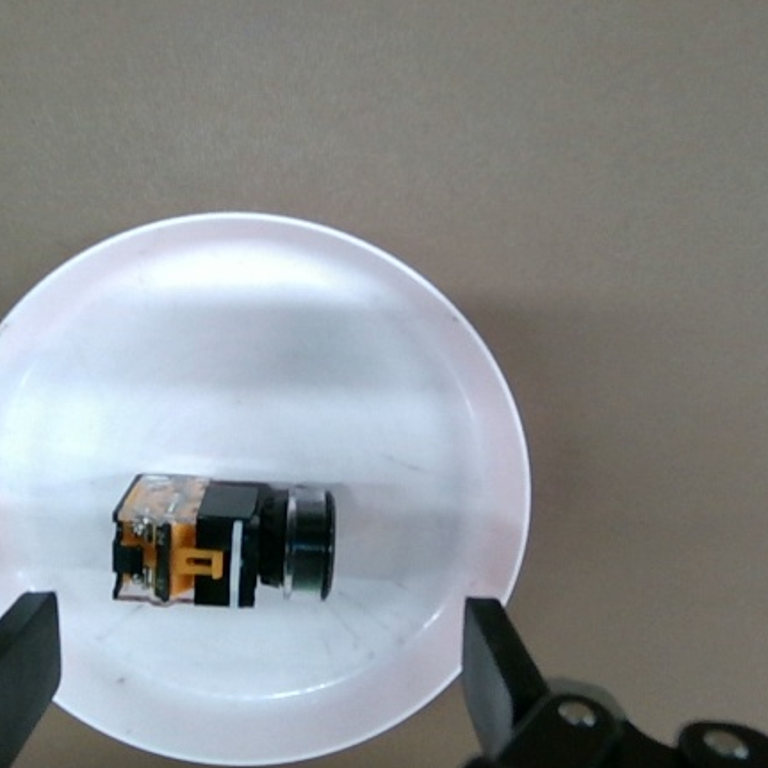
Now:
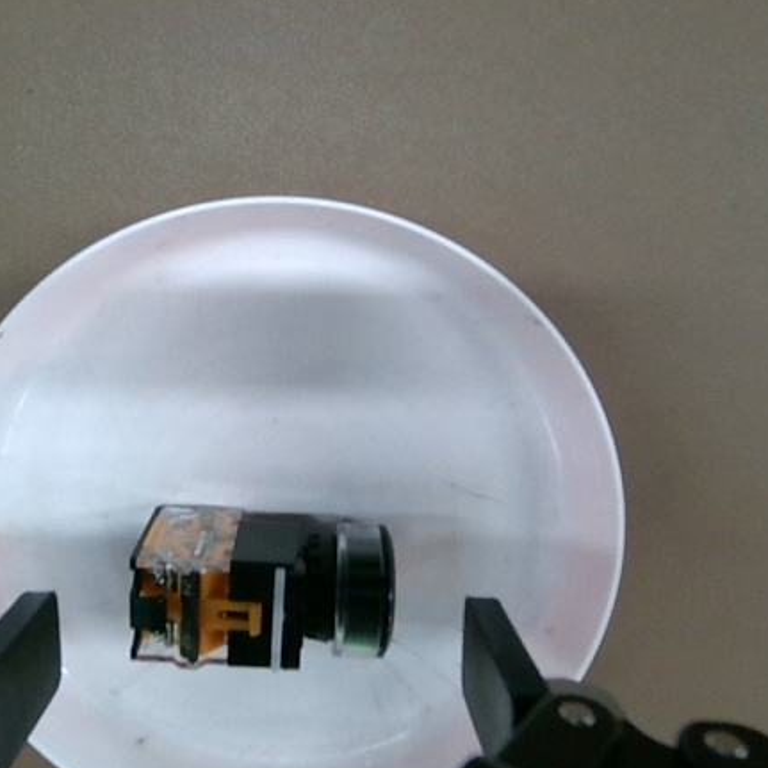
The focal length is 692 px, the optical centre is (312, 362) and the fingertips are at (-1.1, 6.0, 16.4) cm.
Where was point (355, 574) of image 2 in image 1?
[302, 530]
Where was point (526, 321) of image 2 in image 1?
[451, 323]
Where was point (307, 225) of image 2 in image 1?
[266, 237]
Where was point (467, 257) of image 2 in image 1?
[400, 267]
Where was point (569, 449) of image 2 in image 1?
[488, 434]
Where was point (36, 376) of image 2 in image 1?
[35, 363]
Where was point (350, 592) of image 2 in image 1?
[297, 545]
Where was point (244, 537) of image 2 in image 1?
[210, 498]
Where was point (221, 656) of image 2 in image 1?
[189, 597]
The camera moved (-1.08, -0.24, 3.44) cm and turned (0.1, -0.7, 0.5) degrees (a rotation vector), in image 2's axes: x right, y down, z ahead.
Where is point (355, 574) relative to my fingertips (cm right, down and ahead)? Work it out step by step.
Same point in image 1: (302, 530)
Lens distortion: small
Corrected for the turn = (302, 530) rotated by (-0.1, 0.7, -0.5) degrees = (312, 531)
Disparity in x = 312 − 355 = -43 px
Pixels from centre = 312 − 312 = 0 px
Depth = (focal length × move right − pixels from centre × move ahead) / disparity = (692 × (-1.08) − 0 × 3.44) / (-43) = (-747.36 − 0) / (-43) = -747.36 / (-43) = 17.4 cm
Right of the camera = (x − centre x) × depth / focal length = (355 − 312) × 17.4 / 692 = 1.1 cm
Down from the camera = (y − centre y) × depth / focal length = (574 − 362) × 17.4 / 692 = 5.3 cm
Offset = (right, down, depth) − fingertips = (1.1, 5.3, 17.4) − (-1.1, 6.0, 16.4) = (2.2, -0.7, 1.0) cm
Would closing now pinch that exact spot? maybe
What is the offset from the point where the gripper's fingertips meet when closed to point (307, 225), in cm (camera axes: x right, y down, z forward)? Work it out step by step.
Same point in image 1: (266, 237)
Lens distortion: small
Corrected for the turn = (266, 237) rotated by (-0.1, 0.7, -0.5) degrees = (273, 239)
Disparity in x = 273 − 307 = -34 px
Pixels from centre = 273 − 312 = -39 px
Depth = (focal length × move right − pixels from centre × move ahead) / disparity = (692 × (-1.08) − (-39) × 3.44) / (-34) = (-747.36 − (-134.16)) / (-34) = -613.2 / (-34) = 18.0 cm
Right of the camera = (x − centre x) × depth / focal length = (307 − 312) × 18.0 / 692 = -0.1 cm
Down from the camera = (y − centre y) × depth / focal length = (225 − 362) × 18.0 / 692 = -3.6 cm
Offset = (right, down, depth) − fingertips = (-0.1, -3.6, 18.0) − (-1.1, 6.0, 16.4) = (1.0, -9.6, 1.6) cm
Would closing now pinch that exact spot? no
